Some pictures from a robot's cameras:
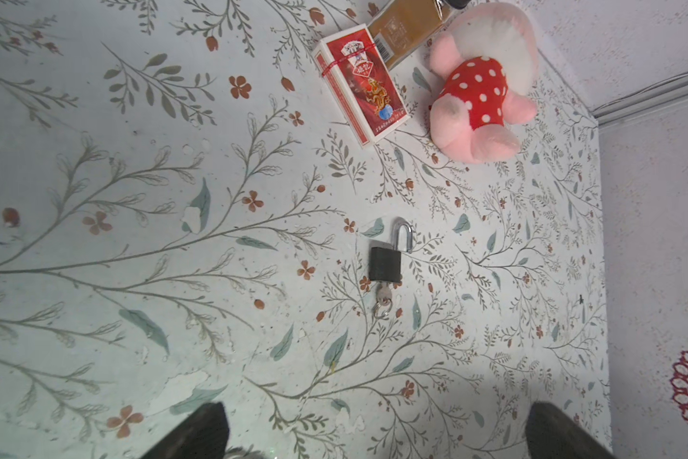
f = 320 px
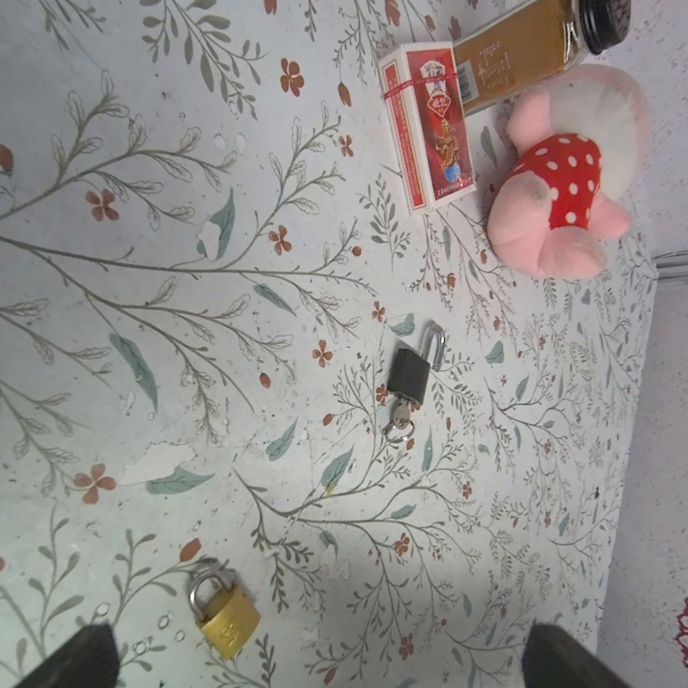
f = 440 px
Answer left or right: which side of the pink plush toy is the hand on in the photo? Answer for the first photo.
left

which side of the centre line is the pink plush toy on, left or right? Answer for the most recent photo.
right

